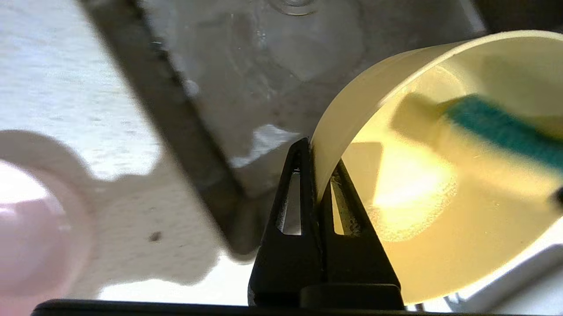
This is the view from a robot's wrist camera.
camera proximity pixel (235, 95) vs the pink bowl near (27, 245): the pink bowl near (27, 245)
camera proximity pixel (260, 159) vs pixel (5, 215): pixel (5, 215)
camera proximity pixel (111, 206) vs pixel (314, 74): pixel (111, 206)
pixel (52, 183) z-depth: 20.4 cm
